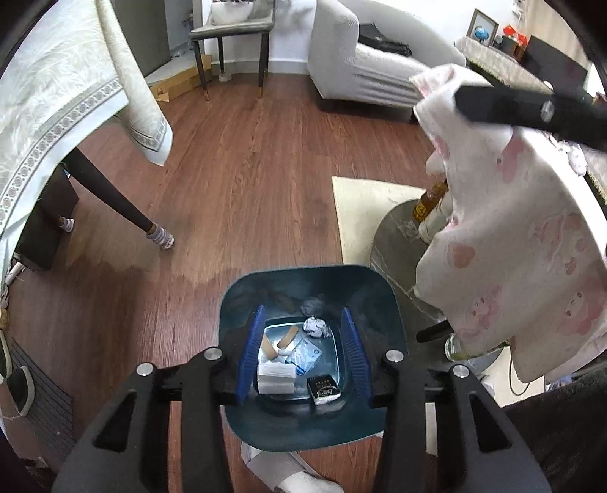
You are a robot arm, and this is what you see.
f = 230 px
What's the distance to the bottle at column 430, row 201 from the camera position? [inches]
18.9 inches
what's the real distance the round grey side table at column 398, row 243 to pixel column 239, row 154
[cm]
63.0 centimetres
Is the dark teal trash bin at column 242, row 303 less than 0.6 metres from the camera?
yes
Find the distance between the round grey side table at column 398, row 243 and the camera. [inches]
19.9 inches
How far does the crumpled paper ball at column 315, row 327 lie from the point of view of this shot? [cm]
48.9 centimetres
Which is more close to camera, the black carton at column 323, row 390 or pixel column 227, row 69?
the black carton at column 323, row 390
